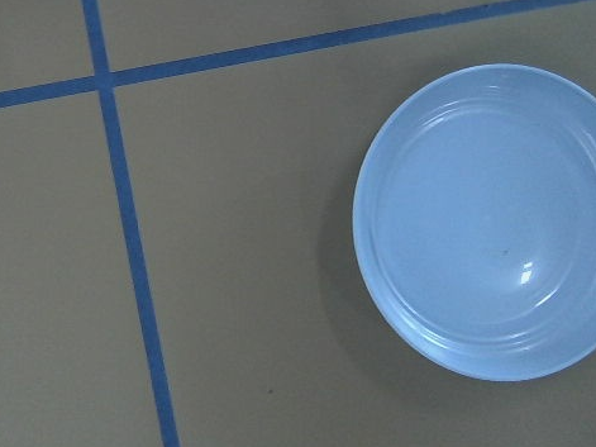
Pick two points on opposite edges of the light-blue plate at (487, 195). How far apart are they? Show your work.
True span ≈ 20.4 cm
Edge pixels: (487, 65), (487, 379)
Span in the image = 379 − 65 = 314 px
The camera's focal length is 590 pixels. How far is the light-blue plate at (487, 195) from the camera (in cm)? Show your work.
Distance from the camera = focal length × true span / span in the image = 590 × 20.4 / 314 = 38.3 cm
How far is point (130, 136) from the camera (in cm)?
37.8
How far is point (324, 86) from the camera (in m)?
0.398
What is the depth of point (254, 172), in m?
0.387
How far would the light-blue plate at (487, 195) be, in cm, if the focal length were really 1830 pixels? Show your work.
Distance from the camera = focal length × true span / span in the image = 1830 × 20.4 / 314 = 118.9 cm
